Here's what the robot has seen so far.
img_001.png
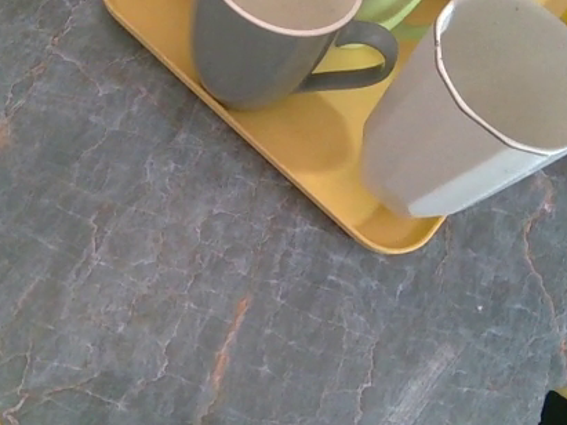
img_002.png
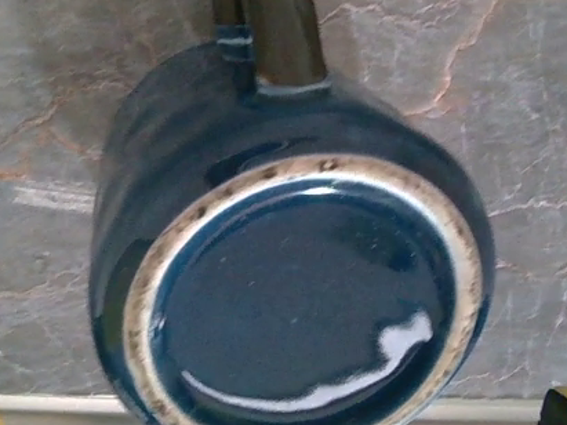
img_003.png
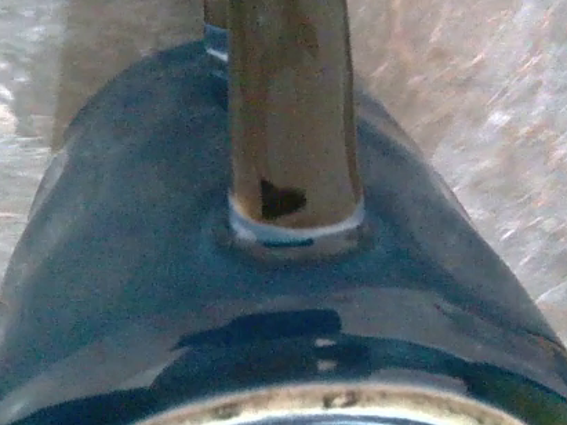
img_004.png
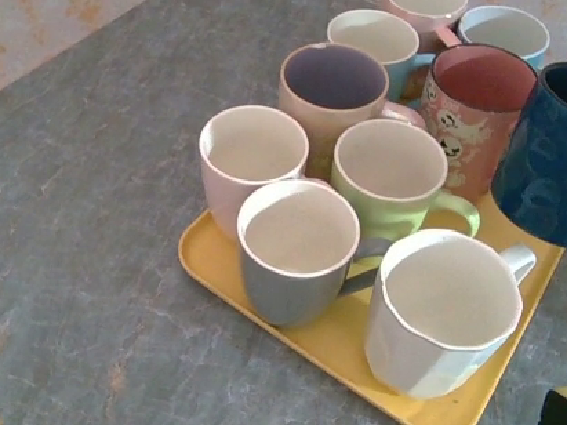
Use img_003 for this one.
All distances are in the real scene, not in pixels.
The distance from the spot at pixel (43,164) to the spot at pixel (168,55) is 3.9 centimetres.
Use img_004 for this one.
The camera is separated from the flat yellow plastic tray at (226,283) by 44.6 centimetres.
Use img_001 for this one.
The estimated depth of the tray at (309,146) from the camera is 34.7 centimetres.
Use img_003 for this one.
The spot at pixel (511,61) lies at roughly 13.0 centimetres from the camera.
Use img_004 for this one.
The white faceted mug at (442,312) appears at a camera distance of 36.3 centimetres.
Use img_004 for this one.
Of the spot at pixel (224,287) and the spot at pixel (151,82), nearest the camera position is the spot at pixel (224,287).
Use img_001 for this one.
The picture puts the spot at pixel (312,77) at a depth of 32.0 centimetres.
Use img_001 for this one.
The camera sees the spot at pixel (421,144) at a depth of 25.4 centimetres.
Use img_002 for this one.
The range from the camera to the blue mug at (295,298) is 10.2 centimetres.
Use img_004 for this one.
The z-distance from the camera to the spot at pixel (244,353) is 41.4 centimetres.
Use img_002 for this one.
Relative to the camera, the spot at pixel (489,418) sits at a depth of 25.8 centimetres.
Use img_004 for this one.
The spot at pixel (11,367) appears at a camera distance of 39.7 centimetres.
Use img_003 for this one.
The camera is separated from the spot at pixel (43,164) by 12.2 centimetres.
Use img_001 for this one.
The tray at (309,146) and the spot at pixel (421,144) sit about 10.4 centimetres from each other.
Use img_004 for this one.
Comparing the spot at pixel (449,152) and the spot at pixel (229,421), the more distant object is the spot at pixel (449,152).
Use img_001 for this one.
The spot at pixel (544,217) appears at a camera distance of 38.7 centimetres.
